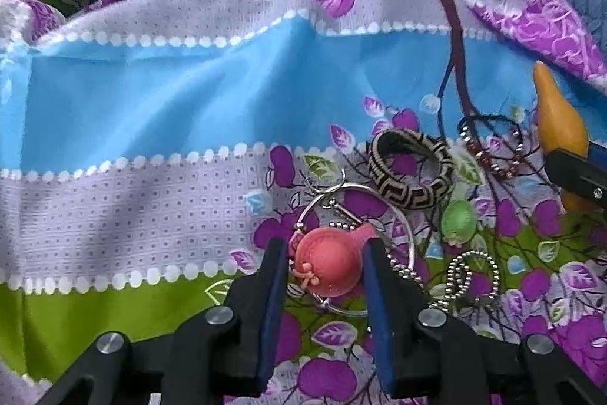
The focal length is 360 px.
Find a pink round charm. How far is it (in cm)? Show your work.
Position in the image: (329, 261)
Opposite edges: (332, 227), (338, 297)
Apparent size = √((338 - 332)² + (297 - 227)²) = 70 px
True size ≈ 2.7 cm
Distance = focal length · true size / apparent size = 360 · 2.7 / 70 = 13.9 cm
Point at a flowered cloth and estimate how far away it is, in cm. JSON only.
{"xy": [123, 98], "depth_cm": 16.3}
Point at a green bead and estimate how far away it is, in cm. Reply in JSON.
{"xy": [458, 221], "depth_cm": 18.7}
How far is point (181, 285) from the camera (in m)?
0.143
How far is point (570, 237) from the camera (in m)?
0.195
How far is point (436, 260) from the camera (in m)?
0.179
